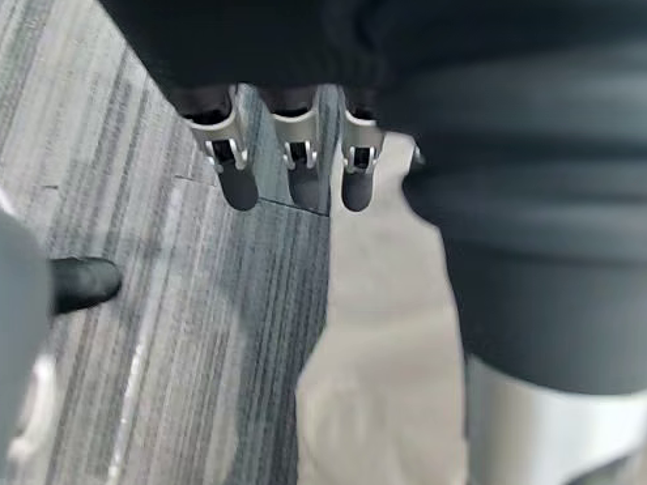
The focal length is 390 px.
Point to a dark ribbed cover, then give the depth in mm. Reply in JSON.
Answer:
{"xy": [526, 110], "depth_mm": 50}

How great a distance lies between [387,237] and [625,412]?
27.1 cm

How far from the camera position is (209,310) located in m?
0.55

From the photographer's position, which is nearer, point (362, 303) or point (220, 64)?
point (220, 64)

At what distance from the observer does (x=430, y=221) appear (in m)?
0.07

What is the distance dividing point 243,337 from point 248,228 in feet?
0.52

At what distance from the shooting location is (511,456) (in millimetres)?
69

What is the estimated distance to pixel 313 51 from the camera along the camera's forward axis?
71mm

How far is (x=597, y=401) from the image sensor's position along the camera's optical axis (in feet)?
0.20

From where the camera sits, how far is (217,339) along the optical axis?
0.55 metres

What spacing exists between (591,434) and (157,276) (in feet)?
1.77

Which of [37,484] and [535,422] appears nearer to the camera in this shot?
[535,422]

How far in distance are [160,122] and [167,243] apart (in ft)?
0.58

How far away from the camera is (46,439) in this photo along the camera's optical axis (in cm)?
46.1

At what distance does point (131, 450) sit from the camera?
1.602 feet

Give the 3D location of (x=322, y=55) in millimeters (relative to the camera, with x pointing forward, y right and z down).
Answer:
(71, 0, -34)

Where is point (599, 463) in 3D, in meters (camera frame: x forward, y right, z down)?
(0.065, 0.045, 0.036)

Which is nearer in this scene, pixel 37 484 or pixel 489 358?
pixel 489 358
